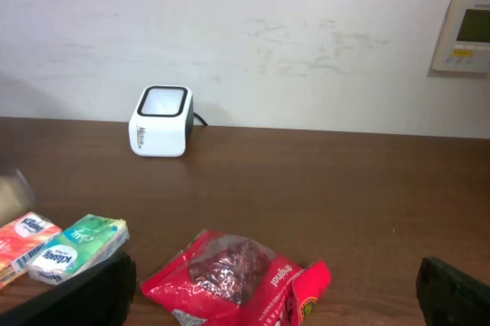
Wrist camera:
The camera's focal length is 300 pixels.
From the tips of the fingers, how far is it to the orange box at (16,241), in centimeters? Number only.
31.3

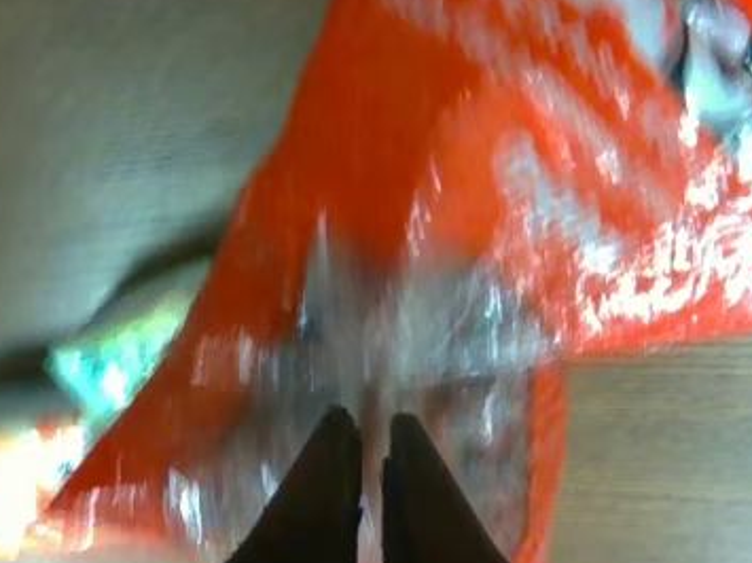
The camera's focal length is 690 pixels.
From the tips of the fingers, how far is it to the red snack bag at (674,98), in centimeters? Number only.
7.6

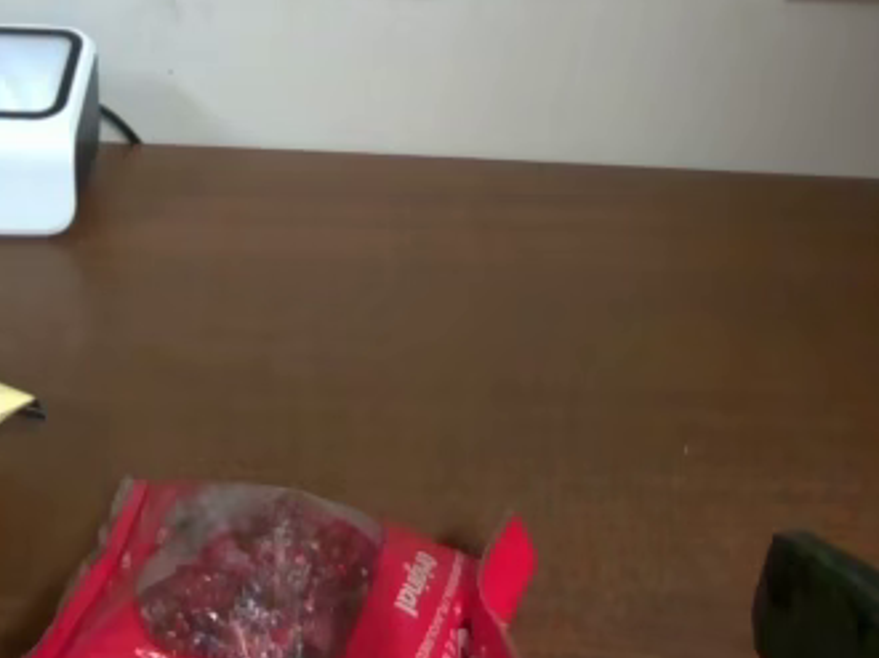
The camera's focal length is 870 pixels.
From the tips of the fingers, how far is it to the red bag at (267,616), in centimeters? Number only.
16.8

